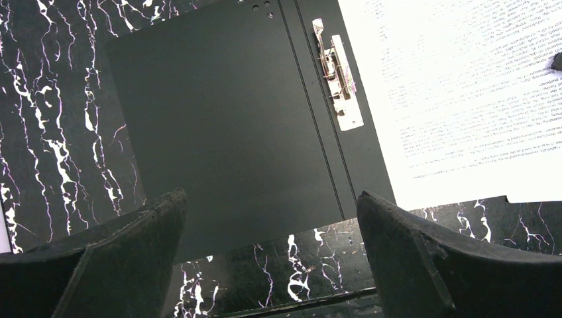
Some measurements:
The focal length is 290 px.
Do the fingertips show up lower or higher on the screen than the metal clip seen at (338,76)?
Lower.
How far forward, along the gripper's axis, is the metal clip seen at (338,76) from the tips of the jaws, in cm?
Approximately 21.5 centimeters.
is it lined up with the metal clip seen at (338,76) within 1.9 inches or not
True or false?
False.
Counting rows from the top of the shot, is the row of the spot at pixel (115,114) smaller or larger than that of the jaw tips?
Smaller.
